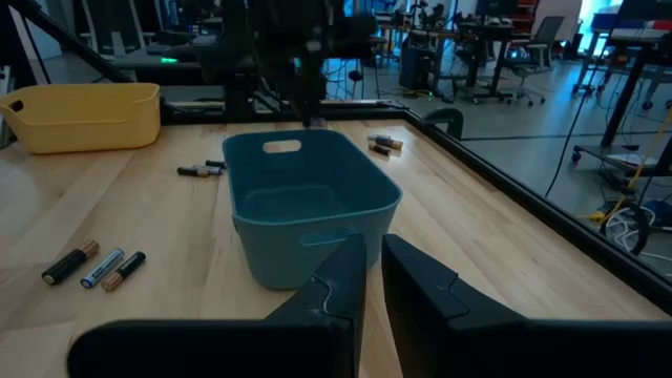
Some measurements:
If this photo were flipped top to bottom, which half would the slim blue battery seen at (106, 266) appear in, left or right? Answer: left
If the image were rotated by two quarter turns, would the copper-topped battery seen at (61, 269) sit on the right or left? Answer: right
